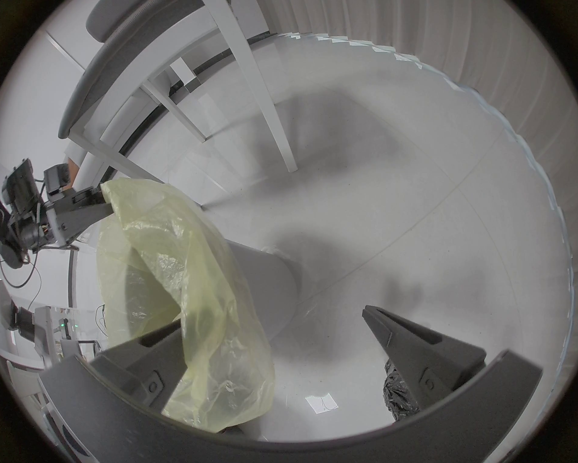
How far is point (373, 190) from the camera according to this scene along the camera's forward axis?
33.9cm

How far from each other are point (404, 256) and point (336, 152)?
0.31 m

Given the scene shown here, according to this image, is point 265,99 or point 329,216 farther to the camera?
point 329,216

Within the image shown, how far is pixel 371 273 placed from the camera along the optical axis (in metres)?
0.29

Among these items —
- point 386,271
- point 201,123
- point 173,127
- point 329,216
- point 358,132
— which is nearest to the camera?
point 386,271

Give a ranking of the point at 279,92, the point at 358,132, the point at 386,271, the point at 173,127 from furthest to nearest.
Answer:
the point at 173,127 → the point at 279,92 → the point at 358,132 → the point at 386,271

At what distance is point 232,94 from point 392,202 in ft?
3.23

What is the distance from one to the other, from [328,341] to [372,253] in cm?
20.4

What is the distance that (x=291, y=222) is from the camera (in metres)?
0.38

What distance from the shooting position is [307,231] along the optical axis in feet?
1.18

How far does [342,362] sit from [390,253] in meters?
0.25

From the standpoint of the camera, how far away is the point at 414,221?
29.3 cm

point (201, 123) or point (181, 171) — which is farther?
point (201, 123)

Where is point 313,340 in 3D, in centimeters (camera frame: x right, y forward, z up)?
(5.2, 28.9, -22.8)

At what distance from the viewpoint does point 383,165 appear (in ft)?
1.14

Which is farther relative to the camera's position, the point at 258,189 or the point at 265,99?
the point at 258,189

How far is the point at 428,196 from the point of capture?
0.29 metres

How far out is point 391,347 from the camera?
0.199ft

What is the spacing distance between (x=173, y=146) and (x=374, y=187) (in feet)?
3.30

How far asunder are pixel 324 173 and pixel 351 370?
46.0 centimetres

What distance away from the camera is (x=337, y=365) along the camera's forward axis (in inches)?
10.22

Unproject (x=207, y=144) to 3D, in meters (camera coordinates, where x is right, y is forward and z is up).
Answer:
(-0.350, 0.582, 0.375)

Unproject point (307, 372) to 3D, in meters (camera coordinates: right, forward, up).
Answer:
(0.040, 0.270, -0.306)
